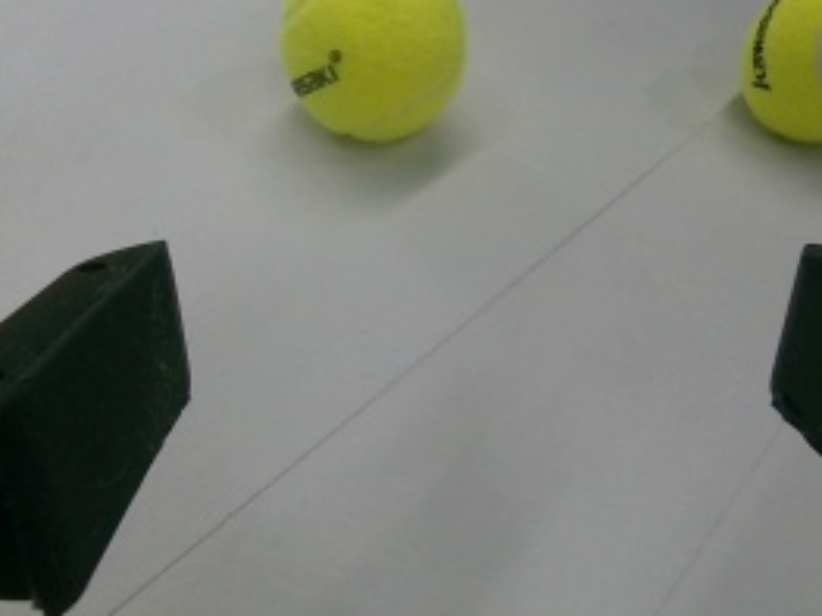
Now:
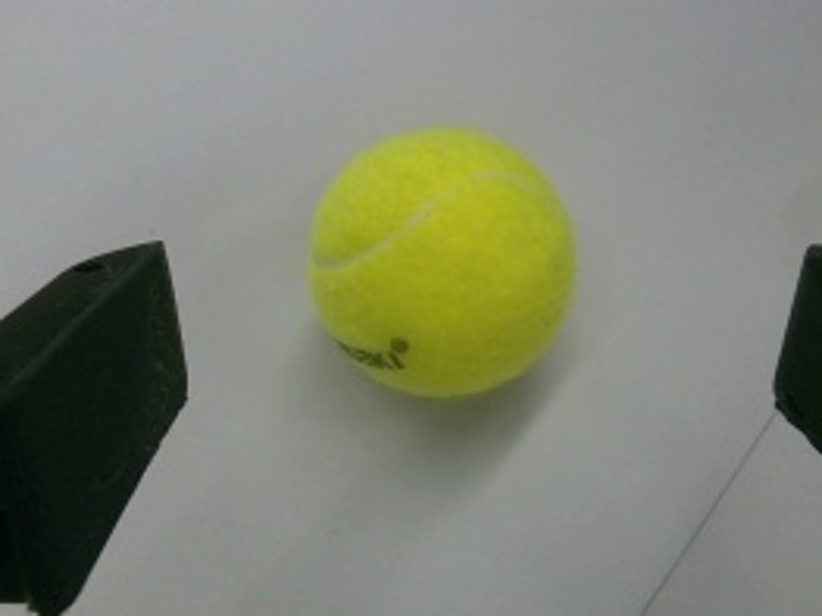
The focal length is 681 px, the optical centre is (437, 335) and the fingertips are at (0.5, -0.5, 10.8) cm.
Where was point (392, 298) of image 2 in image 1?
[331, 18]
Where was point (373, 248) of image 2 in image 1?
out of view
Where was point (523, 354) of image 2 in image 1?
[423, 78]
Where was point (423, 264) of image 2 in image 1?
out of view
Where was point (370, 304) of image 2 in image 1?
[316, 27]
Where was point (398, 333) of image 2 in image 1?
[334, 44]
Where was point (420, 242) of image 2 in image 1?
out of view
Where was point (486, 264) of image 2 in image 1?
out of view
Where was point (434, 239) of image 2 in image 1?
out of view
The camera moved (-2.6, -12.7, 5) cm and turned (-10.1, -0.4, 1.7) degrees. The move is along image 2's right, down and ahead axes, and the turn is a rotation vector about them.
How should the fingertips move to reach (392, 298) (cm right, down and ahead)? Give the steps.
Match in image 1: (331, 18)
Lens distortion: small
With the camera's turn undone = (331, 18) rotated by (10.1, 0.4, -1.7) degrees = (313, -139)
Shift in y = -139 - 298 = -437 px
Pixels from centre = -139 - 335 = -474 px
Depth = (focal length * move down - pixels from centre * move ahead) / shift = (681 * (-12.7) - (-474) * 5) / (-437) = (-8648.7 - (-2370)) / (-437) = -6278.7 / (-437) = 14.4 cm
Right of the camera = (x - centre x) * depth / focal length = (392 - 437) * 14.4 / 681 = -1.0 cm
Down from the camera = (y - centre y) * depth / focal length = (298 - 335) * 14.4 / 681 = -0.8 cm
From the fingertips = (right, down, depth) - fingertips = (-1.0, -0.8, 14.4) - (0.5, -0.5, 10.8) = (-1.5, -0.3, 3.6) cm
Is that point where the fingertips would close? no
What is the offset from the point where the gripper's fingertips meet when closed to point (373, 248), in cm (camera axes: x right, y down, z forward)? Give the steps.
Match in image 1: out of view, so can't triangulate
Depth by eye ≈ 14.4 cm
Right of the camera = (x - centre x) * depth / focal length = (373 - 437) * 14.4 / 681 = -1.4 cm
Down from the camera = (y - centre y) * depth / focal length = (248 - 335) * 14.4 / 681 = -1.8 cm
From the fingertips = (right, down, depth) - fingertips = (-1.4, -1.8, 14.4) - (0.5, -0.5, 10.8) = (-1.9, -1.3, 3.6) cm
Is that point where the fingertips would close? no
